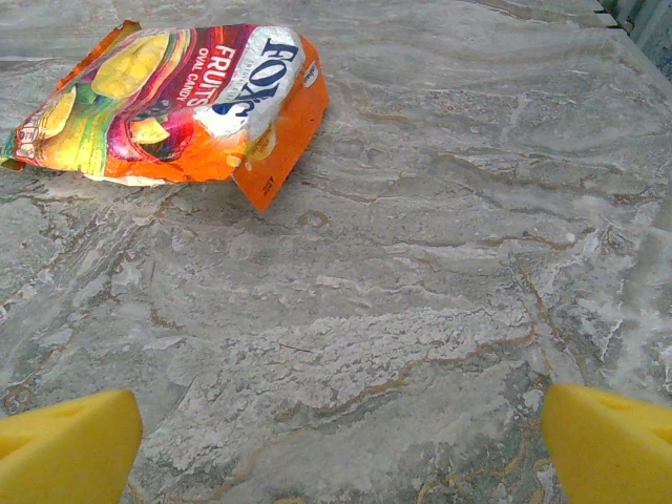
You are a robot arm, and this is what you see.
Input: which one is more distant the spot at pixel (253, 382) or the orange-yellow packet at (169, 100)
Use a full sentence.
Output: Measured from the camera, the farther of the spot at pixel (253, 382) and the orange-yellow packet at (169, 100) is the orange-yellow packet at (169, 100).
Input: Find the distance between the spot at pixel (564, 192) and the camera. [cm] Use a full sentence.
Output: By my estimate, the spot at pixel (564, 192) is 21.2 centimetres from the camera.
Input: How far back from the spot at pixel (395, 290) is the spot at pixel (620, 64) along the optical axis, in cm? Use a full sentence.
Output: Relative to the camera, the spot at pixel (620, 64) is deeper than the spot at pixel (395, 290) by 11.3 centimetres.
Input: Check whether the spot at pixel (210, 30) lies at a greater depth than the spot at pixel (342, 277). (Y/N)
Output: Y
